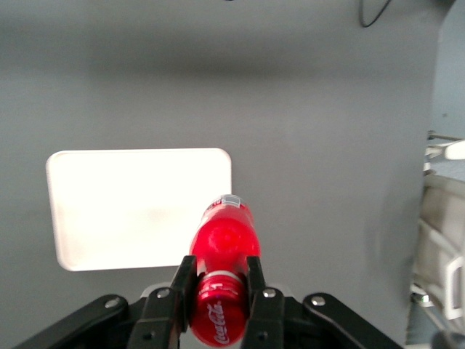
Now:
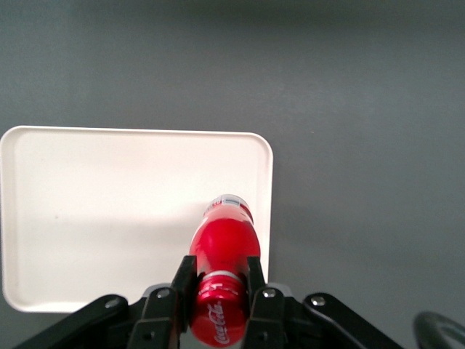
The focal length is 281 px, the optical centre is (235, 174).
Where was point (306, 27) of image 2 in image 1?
[247, 77]
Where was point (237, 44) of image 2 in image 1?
[203, 90]
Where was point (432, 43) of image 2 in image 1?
[328, 85]
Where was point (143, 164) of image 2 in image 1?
[145, 171]
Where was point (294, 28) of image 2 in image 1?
[240, 78]
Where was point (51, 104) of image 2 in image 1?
[80, 135]
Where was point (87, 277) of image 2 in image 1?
[113, 246]
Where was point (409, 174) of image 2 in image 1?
[317, 168]
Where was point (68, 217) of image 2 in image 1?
[98, 209]
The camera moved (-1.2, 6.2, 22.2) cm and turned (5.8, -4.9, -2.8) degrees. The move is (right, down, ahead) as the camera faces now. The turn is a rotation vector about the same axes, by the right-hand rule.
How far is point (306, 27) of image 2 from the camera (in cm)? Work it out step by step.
Match in image 1: (247, 77)
Lens distortion: small
With the camera's turn undone = (247, 77) rotated by (-5.8, 4.9, 2.8) degrees = (274, 108)
Disparity in y = 108 - 27 = 81 px
Pixels from centre = 108 - 174 = -66 px
Depth = (focal length * move down - pixels from centre * move ahead) / disparity = (281 * 6.2 - (-66) * 22.2) / 81 = (1742.2 - (-1465.2)) / 81 = 3207.4 / 81 = 39.6 cm
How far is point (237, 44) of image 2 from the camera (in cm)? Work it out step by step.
Match in image 1: (203, 90)
Lens distortion: small
With the camera's turn undone = (203, 90) rotated by (-5.8, 4.9, 2.8) degrees = (231, 120)
Disparity in y = 120 - 44 = 76 px
Pixels from centre = 120 - 174 = -54 px
Depth = (focal length * move down - pixels from centre * move ahead) / disparity = (281 * 6.2 - (-54) * 22.2) / 76 = (1742.2 - (-1198.8)) / 76 = 2941 / 76 = 38.7 cm
